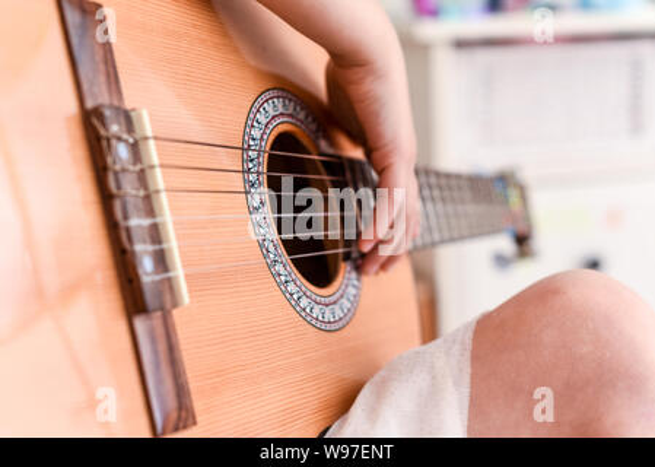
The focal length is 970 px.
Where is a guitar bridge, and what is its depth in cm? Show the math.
Position in the image: (140, 205)
Edges: (113, 105), (168, 308)
Apparent span = sqrt((168 - 113)**2 + (308 - 105)**2) = 210 px
Physical span ~ 8.4 cm
Depth = focal length * physical span / apparent span = 970 * 8.4 / 210 = 38.8 cm
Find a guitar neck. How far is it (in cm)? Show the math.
Position in the image: (460, 205)
Edges: (346, 177), (530, 222)
Apparent span = sqrt((530 - 346)**2 + (222 - 177)**2) = 189 px
Physical span ~ 13.1 cm
Depth = focal length * physical span / apparent span = 970 * 13.1 / 189 = 67.2 cm
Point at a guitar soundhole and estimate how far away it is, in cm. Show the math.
Position in the image: (299, 213)
Edges: (282, 132), (321, 286)
Apparent span = sqrt((321 - 282)**2 + (286 - 132)**2) = 159 px
Physical span ~ 8.4 cm
Depth = focal length * physical span / apparent span = 970 * 8.4 / 159 = 51.2 cm
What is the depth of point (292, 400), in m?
0.446
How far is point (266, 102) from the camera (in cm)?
48.9
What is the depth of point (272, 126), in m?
0.491
